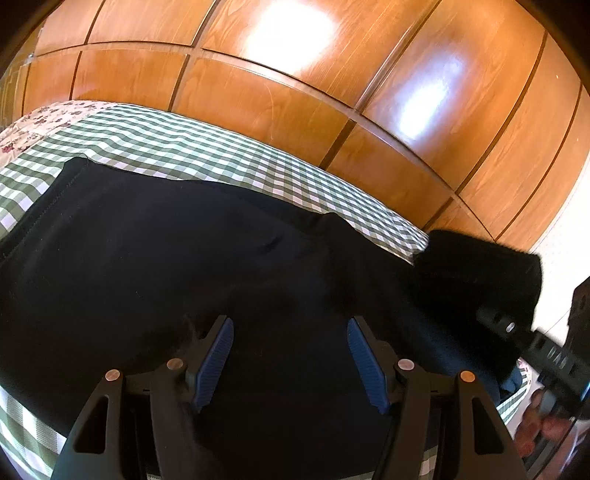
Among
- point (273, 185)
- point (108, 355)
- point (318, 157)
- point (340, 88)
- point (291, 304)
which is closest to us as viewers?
point (108, 355)

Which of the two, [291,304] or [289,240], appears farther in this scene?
[289,240]

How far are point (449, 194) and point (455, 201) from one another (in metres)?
0.04

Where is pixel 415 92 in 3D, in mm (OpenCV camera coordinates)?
(268, -348, 335)

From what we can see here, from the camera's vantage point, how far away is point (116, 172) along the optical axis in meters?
0.17

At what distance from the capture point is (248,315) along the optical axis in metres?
0.13

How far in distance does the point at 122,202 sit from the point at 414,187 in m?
0.60

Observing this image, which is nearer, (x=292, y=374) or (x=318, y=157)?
(x=292, y=374)

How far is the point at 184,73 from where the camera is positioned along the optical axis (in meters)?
0.32

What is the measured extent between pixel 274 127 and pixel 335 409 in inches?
18.54

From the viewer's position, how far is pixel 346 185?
17.01 inches

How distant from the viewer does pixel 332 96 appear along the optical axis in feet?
1.20

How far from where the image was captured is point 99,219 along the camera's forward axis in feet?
0.43

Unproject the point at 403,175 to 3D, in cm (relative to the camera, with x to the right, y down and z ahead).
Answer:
(27.9, -19.6, 48.2)

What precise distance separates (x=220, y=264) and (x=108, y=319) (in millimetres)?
83

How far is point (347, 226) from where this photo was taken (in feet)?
0.77

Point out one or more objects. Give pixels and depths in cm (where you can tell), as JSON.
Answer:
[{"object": "bed sheet", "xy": [207, 155], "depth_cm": 27.7}, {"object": "dark cloth", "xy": [479, 266]}]

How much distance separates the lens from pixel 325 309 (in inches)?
6.25
